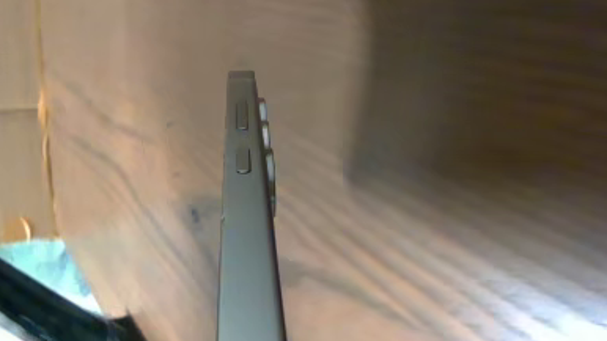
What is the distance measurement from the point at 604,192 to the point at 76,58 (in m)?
0.53

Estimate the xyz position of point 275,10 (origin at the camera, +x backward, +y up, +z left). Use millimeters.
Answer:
(-234, 71, 13)

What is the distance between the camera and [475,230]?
0.16 meters

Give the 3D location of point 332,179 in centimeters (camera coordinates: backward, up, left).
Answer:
(-21.5, -0.4, -1.1)

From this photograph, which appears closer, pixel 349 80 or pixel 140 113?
pixel 349 80

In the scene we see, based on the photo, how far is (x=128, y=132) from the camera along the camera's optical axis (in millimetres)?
423

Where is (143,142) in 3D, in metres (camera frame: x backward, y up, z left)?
(-0.393, 0.022, 0.126)

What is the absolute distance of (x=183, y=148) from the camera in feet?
1.10

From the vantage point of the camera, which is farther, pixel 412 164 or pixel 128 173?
pixel 128 173

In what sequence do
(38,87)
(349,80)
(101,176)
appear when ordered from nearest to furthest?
(349,80) < (101,176) < (38,87)

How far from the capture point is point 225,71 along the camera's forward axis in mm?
277

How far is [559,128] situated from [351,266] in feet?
0.32

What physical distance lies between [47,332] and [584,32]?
14.3 cm

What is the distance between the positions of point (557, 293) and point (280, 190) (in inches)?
5.19

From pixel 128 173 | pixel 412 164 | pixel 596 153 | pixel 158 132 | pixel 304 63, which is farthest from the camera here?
pixel 128 173

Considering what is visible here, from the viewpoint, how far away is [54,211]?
78.7 centimetres

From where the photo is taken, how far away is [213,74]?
28.9 cm

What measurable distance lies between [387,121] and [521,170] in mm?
52

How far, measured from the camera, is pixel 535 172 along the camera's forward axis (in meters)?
0.15

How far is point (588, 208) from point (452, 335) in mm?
63

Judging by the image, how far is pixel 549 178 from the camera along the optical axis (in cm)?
14.4

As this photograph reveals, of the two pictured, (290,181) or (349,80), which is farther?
(290,181)

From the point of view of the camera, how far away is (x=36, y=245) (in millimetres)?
793
